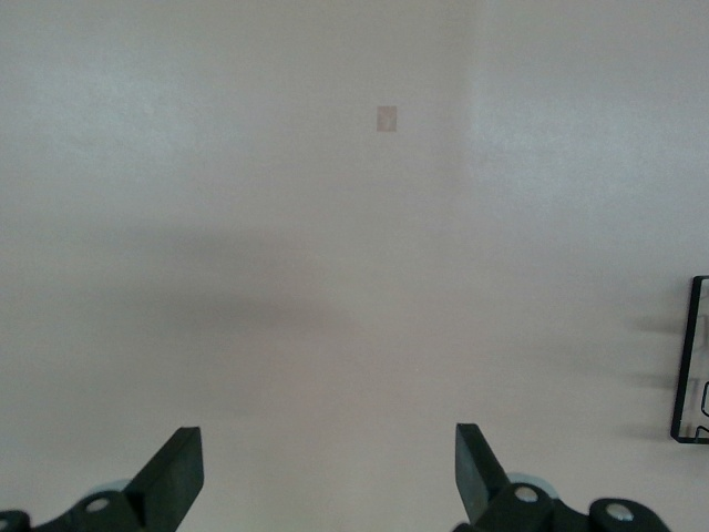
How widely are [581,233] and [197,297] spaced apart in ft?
1.642

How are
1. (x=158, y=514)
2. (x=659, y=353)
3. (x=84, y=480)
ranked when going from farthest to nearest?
(x=84, y=480) > (x=659, y=353) > (x=158, y=514)

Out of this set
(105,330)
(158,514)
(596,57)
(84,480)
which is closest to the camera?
(158,514)

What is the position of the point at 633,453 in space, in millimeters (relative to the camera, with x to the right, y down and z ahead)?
(376, 250, 582)

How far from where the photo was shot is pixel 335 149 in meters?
0.528

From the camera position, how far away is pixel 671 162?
0.509 metres

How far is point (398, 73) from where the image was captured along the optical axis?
508mm

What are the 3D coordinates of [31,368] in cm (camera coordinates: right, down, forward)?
(-46.6, 13.9, 60.7)

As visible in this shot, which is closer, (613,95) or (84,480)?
(613,95)

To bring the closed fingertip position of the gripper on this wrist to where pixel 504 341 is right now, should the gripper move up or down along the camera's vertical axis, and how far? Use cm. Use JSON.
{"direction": "down", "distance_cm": 3.1}

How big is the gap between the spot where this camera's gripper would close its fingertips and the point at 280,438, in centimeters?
48.5

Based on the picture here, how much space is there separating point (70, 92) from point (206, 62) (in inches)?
7.06

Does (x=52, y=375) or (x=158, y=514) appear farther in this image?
(x=52, y=375)

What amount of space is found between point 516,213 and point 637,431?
0.344 meters

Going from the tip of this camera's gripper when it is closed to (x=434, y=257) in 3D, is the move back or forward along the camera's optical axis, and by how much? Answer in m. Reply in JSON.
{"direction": "forward", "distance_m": 0.382}

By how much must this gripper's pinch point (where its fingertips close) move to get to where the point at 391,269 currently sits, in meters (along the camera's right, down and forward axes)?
(0.053, -0.063, 0.388)

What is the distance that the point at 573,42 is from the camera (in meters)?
0.491

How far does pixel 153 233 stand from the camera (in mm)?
561

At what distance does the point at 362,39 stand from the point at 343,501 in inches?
24.37

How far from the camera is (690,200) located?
516 millimetres

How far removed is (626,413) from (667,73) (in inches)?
16.82

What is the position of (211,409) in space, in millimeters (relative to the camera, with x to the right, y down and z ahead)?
(-207, 196, 604)

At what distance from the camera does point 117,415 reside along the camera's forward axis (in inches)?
24.15

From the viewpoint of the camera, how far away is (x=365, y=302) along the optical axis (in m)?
0.563

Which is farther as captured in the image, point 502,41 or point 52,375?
point 52,375

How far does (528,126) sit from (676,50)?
0.587 ft

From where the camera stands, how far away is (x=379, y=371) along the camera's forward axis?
1.901 feet
